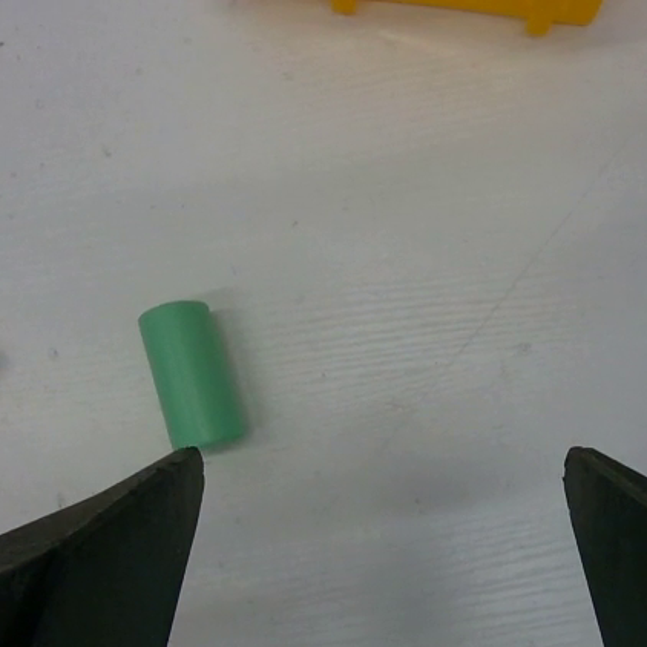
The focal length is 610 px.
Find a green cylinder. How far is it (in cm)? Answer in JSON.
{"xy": [190, 377], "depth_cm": 23.6}
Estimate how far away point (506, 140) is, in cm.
26.5
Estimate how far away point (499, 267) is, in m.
0.26
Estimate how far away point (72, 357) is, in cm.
26.3
